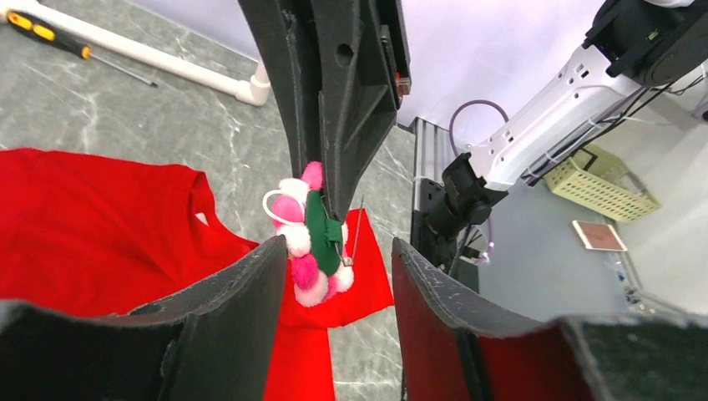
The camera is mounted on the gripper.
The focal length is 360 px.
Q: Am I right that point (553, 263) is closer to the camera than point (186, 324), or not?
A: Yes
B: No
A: B
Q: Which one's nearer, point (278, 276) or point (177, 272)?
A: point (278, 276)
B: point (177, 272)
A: A
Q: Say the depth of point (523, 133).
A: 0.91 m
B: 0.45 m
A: B
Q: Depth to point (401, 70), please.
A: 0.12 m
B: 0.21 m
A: B
